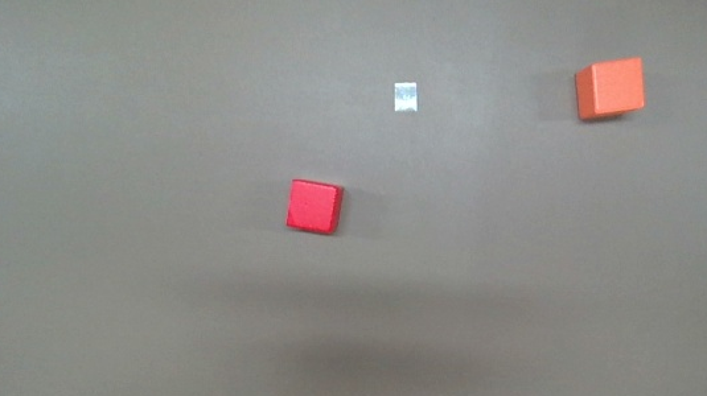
Measuring horizontal pixel position from the image's left edge, is the orange cube near (608,86) nearer to that edge than the red block near (315,206)?

no

From the camera's view, is the claim 'the orange cube near (608,86) is not left of the red block near (315,206)' mistaken?

no

